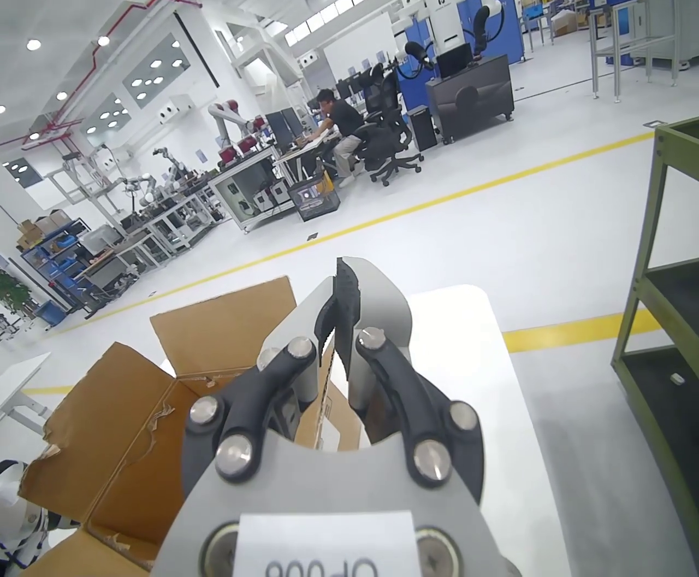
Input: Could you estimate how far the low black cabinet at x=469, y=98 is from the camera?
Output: Somewhere near 278.6 cm.
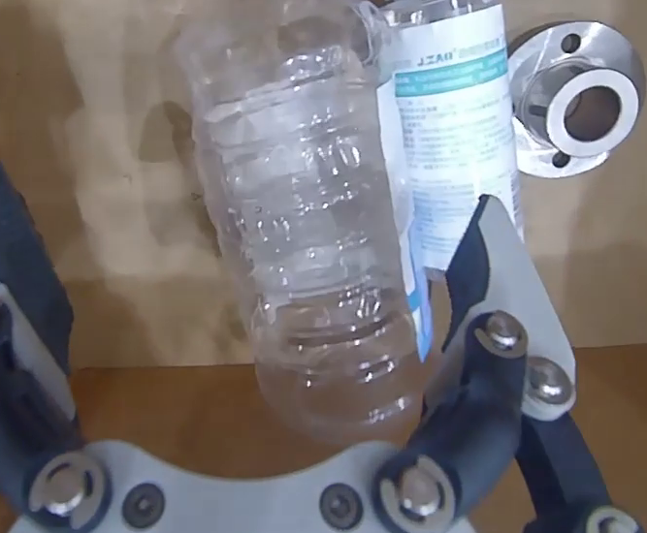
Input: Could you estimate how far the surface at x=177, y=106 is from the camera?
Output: Somewhere near 18.9 cm.
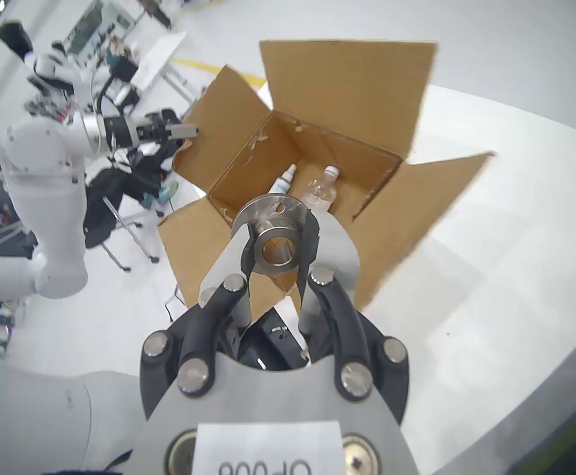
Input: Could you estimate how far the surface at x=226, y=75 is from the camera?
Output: Somewhere near 39.6 cm.
